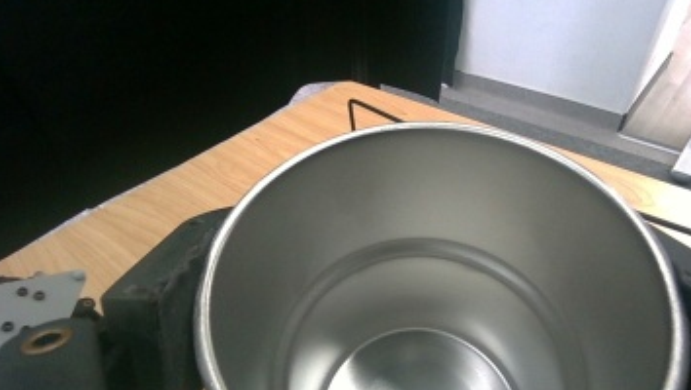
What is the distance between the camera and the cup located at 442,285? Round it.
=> Looks like 11 cm.
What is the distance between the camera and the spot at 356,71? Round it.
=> Looks like 170 cm.
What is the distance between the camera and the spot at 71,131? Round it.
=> Looks like 107 cm.
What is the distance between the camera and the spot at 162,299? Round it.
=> Looks like 7 cm.
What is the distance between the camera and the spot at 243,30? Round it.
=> Looks like 133 cm.
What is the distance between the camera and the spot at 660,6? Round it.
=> Looks like 142 cm.
